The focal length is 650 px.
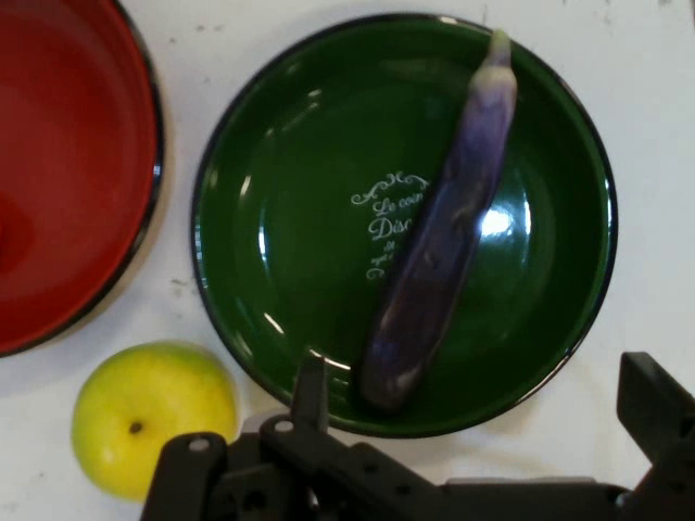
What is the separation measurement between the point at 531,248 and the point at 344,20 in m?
0.17

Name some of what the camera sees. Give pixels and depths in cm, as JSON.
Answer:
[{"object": "purple eggplant", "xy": [440, 240], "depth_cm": 33.8}, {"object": "red plate", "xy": [65, 163], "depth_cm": 39.6}, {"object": "yellow-green round fruit", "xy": [153, 415], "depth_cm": 32.7}, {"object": "green plate", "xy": [294, 228], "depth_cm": 38.3}]

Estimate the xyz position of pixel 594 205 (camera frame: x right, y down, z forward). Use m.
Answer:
(0.127, -0.028, 0.341)

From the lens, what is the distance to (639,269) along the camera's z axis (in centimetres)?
36.1

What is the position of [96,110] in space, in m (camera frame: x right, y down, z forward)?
(-0.148, -0.088, 0.390)

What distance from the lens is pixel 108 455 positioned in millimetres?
325

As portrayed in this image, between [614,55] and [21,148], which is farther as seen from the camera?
[21,148]

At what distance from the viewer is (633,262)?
362 mm

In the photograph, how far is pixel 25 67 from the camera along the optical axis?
39.8cm

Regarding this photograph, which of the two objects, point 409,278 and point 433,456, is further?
point 433,456

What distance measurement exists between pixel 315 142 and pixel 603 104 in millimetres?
161

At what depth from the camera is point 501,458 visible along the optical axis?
14.55 inches

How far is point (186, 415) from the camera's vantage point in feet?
1.07

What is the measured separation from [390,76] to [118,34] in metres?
0.15

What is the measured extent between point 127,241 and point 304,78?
0.13 meters

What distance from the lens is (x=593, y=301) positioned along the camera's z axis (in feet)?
1.10

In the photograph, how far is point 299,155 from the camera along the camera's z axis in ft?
1.25
